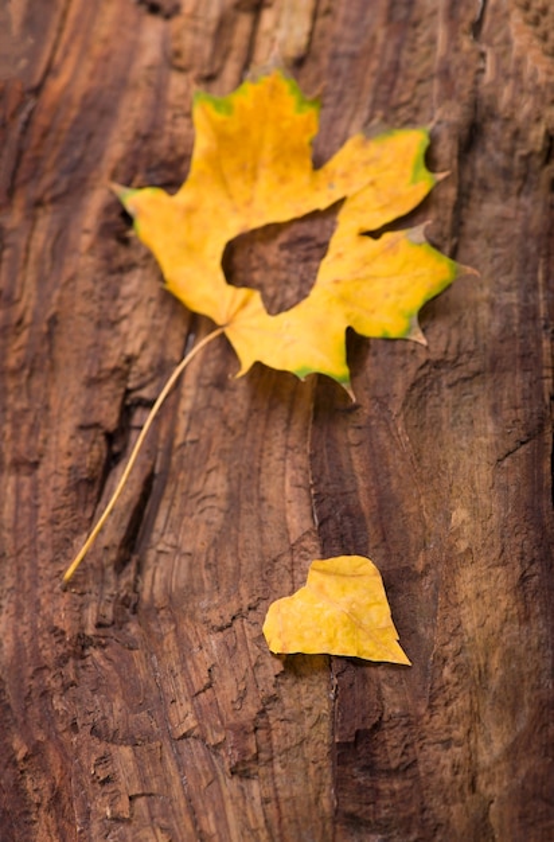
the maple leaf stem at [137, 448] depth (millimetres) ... 412
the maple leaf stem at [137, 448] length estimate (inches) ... 4
